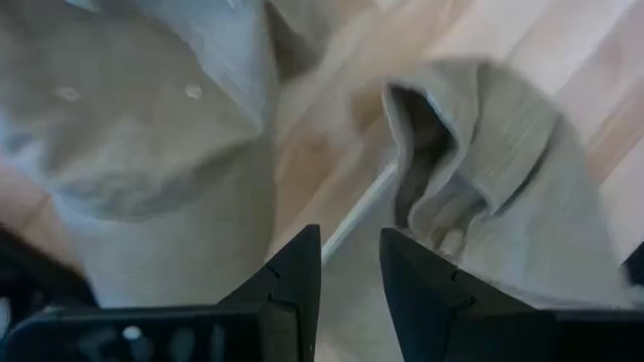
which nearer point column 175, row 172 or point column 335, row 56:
point column 175, row 172
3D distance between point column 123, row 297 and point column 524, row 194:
29.8cm
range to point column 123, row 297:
21.0cm
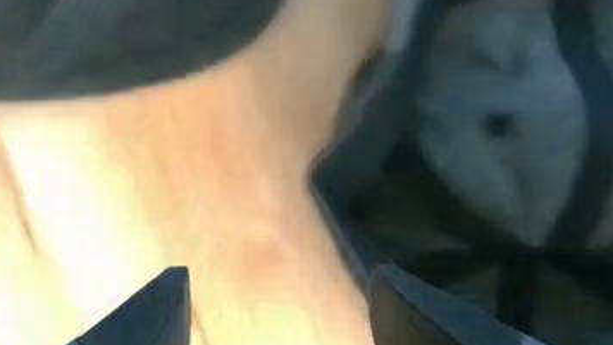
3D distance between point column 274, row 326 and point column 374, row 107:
10.3cm
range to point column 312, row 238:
23.9cm
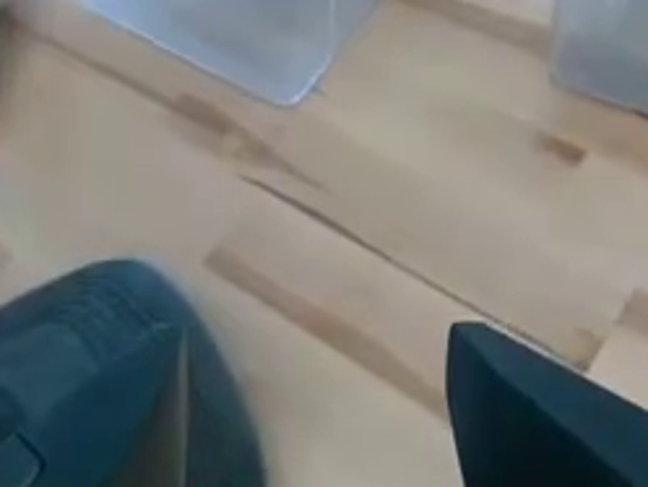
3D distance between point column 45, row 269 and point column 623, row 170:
25.7cm
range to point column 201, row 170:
39.0cm
